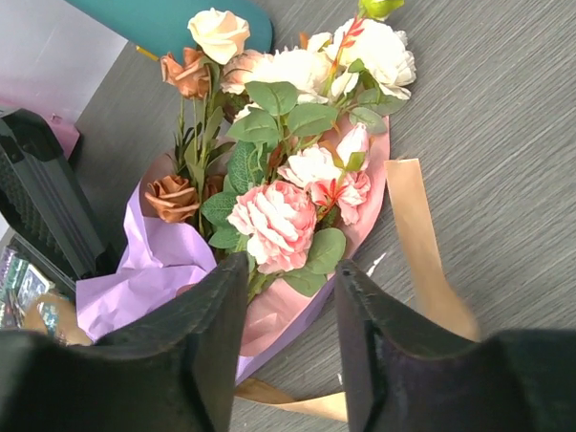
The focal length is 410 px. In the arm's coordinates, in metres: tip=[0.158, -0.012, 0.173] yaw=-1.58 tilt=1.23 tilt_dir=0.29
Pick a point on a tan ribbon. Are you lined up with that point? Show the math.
Tan ribbon: pixel (440, 306)
Going straight down, the gripper lands at: (453, 294)
Error right in the picture ≈ -0.009 m
Error up in the picture ≈ -0.008 m
Picture right, in the arm's axes = (cos(yaw), sin(yaw)) = (cos(-1.58), sin(-1.58)) = (-0.009, -1.000)
Picture up, in the arm's axes = (-sin(yaw), cos(yaw)) = (1.000, -0.009)
Move = error right × picture right + error up × picture up = -0.009 × (-0.009, -1.000) + (-0.008) × (1.000, -0.009) = (-0.008, 0.009) m
New position = tip + move = (0.158, -0.012) + (-0.008, 0.009) = (0.150, -0.003) m
Length of the move = √((-0.008)² + 0.009²) = 0.012 m
Lined up (within 0.02 m)? 0.012 < 0.02, so yes
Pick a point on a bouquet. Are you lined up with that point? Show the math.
Bouquet: pixel (266, 191)
Going straight down, the gripper lands at: (453, 294)
Error right in the picture ≈ -0.112 m
Error up in the picture ≈ 0.078 m
Picture right, in the arm's axes = (cos(yaw), sin(yaw)) = (cos(-1.58), sin(-1.58)) = (-0.009, -1.000)
Picture up, in the arm's axes = (-sin(yaw), cos(yaw)) = (1.000, -0.009)
Move = error right × picture right + error up × picture up = -0.112 × (-0.009, -1.000) + 0.078 × (1.000, -0.009) = (0.079, 0.111) m
New position = tip + move = (0.158, -0.012) + (0.079, 0.111) = (0.237, 0.099) m
Length of the move = √(0.079² + 0.111²) = 0.136 m
Lined up (within 0.02 m)? 0.136 ≥ 0.02, so no
